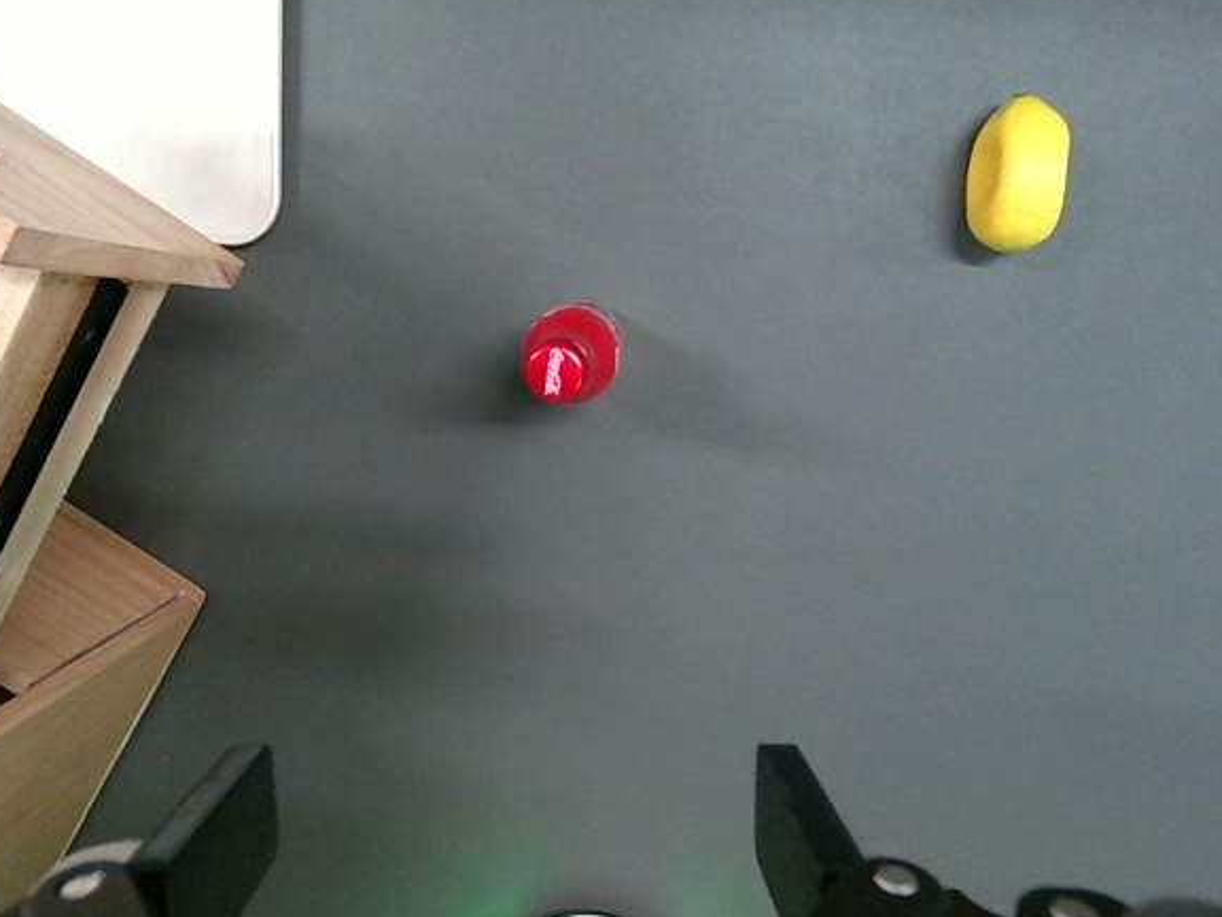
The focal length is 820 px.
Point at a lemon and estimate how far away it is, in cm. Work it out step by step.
Location: (1021, 151)
Opposite edges: (1009, 250), (1024, 94)
Size in pixels = sqrt((1024 - 1009)**2 + (250 - 94)**2) = 157 px
Real size ~ 8.6 cm
Depth = focal length * real size / size in pixels = 820 * 8.6 / 157 = 44.9 cm
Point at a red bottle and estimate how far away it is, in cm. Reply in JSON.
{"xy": [573, 347], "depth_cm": 36.8}
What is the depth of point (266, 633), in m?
0.624
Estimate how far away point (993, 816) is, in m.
0.600
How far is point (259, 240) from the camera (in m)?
0.552
